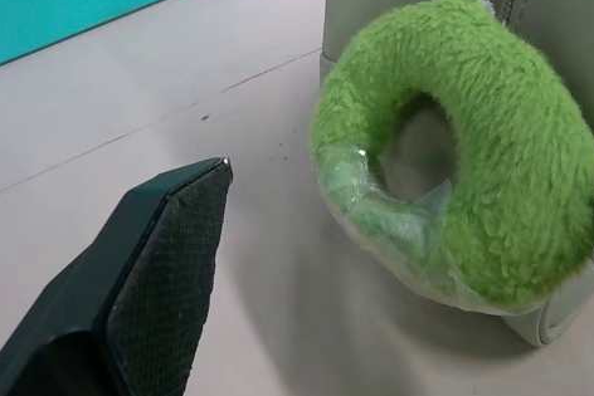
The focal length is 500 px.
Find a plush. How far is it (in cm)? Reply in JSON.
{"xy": [515, 228], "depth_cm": 8.5}
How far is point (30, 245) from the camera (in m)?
0.178
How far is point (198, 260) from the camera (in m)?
0.082
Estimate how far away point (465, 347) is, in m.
0.154
